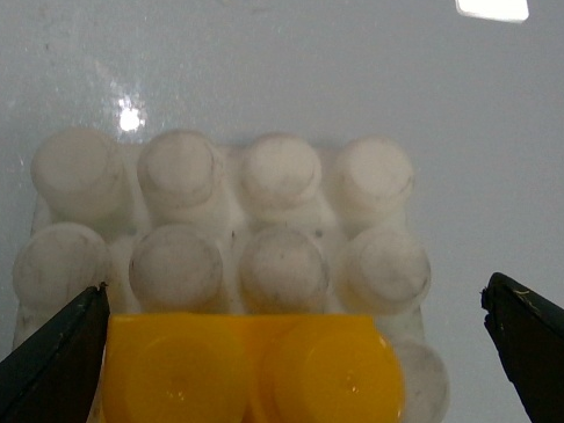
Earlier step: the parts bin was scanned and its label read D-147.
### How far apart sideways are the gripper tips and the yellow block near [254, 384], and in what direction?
left 7mm

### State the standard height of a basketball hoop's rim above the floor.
A standard basketball rim is 10 feet (about 3.05 metres) above the floor.

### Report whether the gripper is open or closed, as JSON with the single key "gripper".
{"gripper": "open"}

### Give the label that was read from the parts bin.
D-147

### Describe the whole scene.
A white studded toy brick sits on a smooth, pale grey surface, with a yellow-orange brick at the bottom of the view. Dark gripper fingers are visible at the left and right edges. A bright spot of light reflects off the surface, and part of a small white object shows at the top right.

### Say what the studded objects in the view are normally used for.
Building things in play

